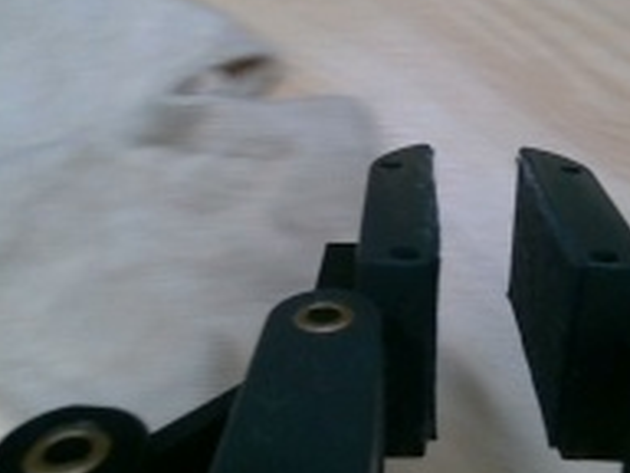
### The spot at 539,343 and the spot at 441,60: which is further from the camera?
the spot at 441,60

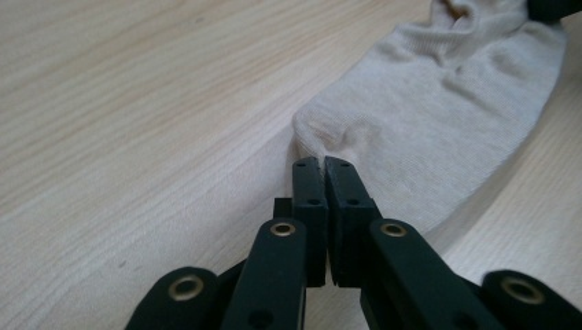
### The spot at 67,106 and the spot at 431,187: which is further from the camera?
the spot at 67,106

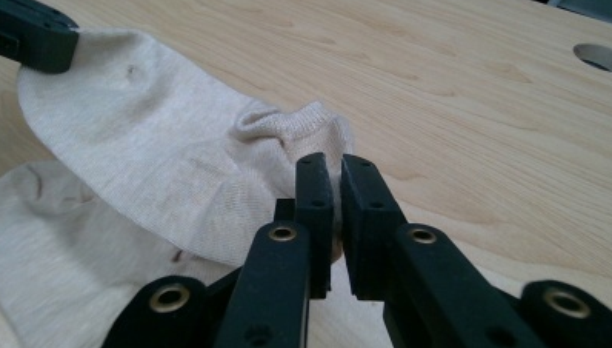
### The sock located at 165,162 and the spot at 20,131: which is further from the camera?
the spot at 20,131

